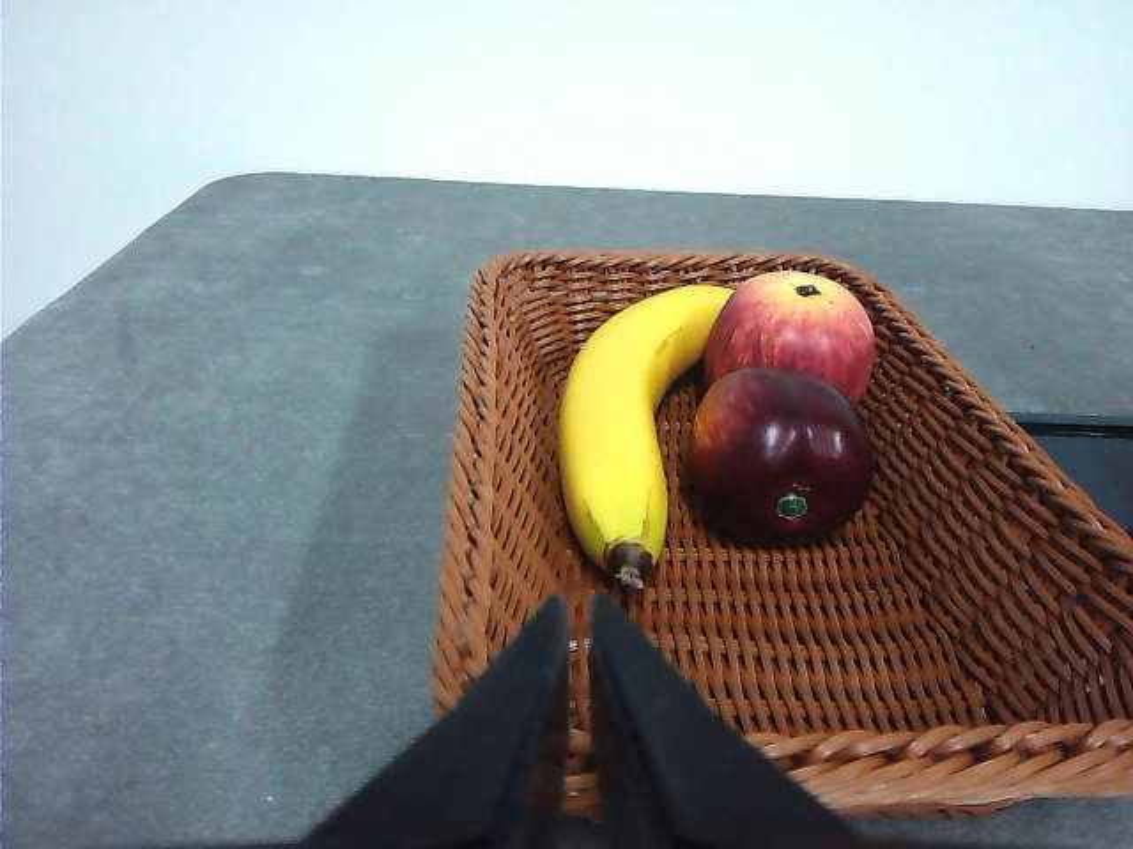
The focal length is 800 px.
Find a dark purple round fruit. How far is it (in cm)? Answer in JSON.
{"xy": [781, 458], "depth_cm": 26.9}
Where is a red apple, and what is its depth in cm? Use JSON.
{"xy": [785, 319], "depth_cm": 32.0}
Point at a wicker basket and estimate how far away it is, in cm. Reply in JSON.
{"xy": [930, 662], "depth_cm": 25.9}
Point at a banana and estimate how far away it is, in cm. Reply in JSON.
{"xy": [643, 349], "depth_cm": 33.8}
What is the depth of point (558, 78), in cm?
65.0
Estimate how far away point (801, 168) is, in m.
0.700
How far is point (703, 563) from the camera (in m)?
0.288
